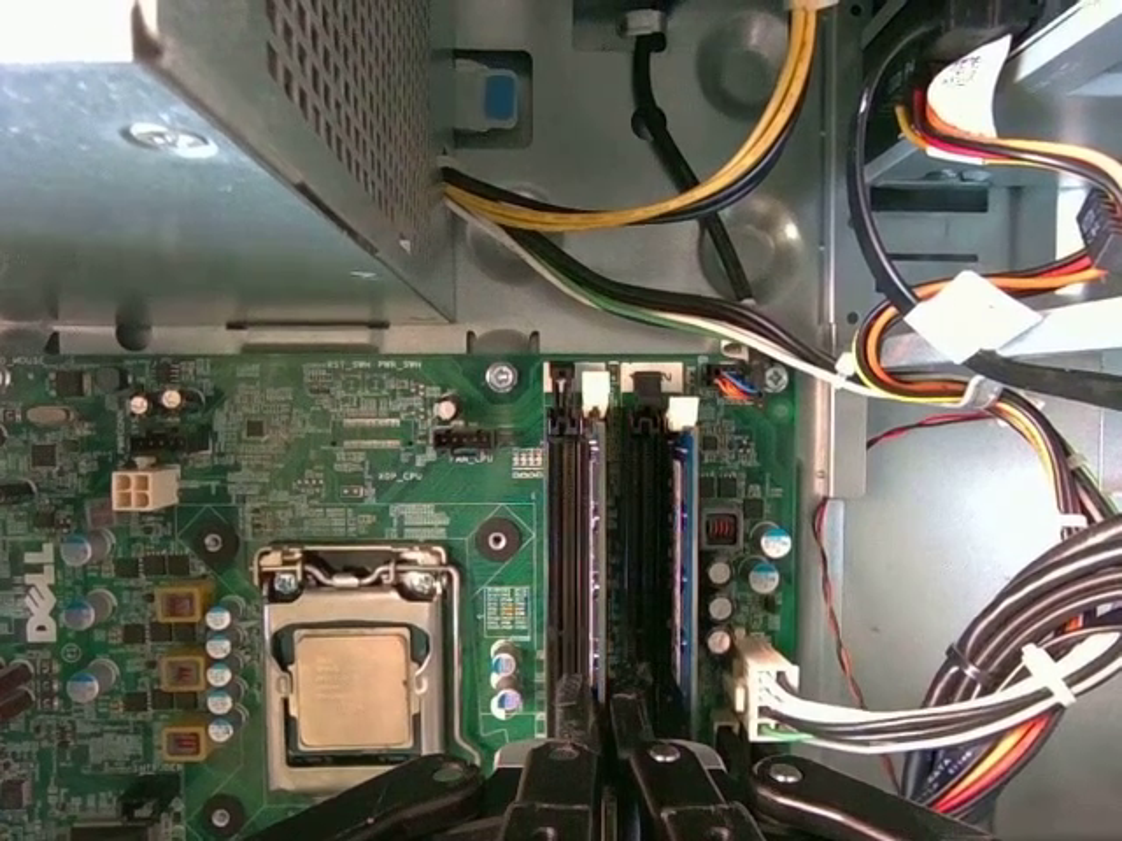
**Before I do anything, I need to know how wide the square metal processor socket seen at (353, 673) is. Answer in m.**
approximately 0.031m

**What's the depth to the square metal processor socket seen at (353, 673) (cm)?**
approximately 18.1cm

